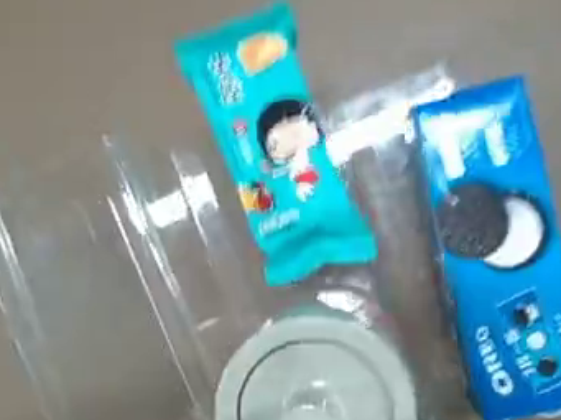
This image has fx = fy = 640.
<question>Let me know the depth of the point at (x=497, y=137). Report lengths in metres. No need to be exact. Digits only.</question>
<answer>0.32</answer>
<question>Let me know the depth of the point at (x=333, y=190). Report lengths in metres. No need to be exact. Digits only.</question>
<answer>0.29</answer>
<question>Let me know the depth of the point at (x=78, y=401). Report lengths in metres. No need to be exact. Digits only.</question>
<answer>0.44</answer>
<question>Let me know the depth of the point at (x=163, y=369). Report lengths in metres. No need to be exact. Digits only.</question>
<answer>0.43</answer>
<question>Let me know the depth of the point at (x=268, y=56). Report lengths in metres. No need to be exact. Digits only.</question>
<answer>0.30</answer>
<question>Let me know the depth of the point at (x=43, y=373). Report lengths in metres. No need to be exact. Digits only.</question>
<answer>0.44</answer>
